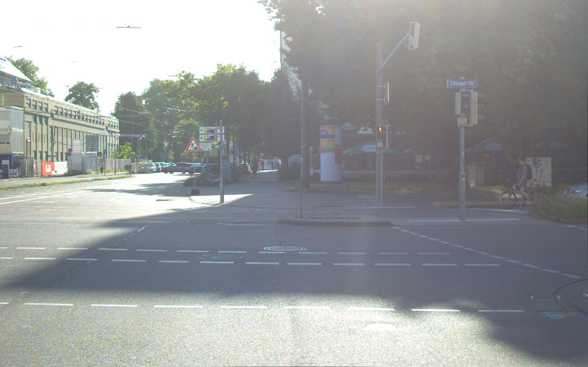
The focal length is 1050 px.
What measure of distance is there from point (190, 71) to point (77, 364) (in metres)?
71.3

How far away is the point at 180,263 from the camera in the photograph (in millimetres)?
16276

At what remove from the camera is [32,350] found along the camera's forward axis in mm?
8653

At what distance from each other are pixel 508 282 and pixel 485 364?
20.1 feet

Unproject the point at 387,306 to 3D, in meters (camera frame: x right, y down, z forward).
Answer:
(1.07, 1.42, 11.83)

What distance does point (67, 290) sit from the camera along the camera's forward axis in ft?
41.9

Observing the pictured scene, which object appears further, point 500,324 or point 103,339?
point 500,324

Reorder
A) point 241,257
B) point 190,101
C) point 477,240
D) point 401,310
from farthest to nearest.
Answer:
point 190,101 > point 477,240 > point 241,257 > point 401,310

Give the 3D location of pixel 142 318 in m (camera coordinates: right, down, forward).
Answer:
(-1.50, 1.39, 10.54)

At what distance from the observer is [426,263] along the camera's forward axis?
16.8 m

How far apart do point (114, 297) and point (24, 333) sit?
8.99ft

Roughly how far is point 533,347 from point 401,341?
3.86ft

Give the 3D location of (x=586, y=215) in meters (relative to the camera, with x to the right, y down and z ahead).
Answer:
(6.85, 0.83, 24.39)

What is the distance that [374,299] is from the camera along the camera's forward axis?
492 inches

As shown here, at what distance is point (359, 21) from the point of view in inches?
1796

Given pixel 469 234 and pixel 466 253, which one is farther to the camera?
pixel 469 234

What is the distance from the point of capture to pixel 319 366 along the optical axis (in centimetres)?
831

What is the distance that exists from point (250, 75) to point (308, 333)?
219 ft

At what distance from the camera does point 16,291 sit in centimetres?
1268

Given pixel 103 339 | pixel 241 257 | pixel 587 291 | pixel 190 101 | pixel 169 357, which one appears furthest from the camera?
pixel 190 101

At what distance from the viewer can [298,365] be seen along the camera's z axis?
27.2ft

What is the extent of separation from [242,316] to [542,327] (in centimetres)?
302

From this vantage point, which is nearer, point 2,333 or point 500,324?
point 2,333
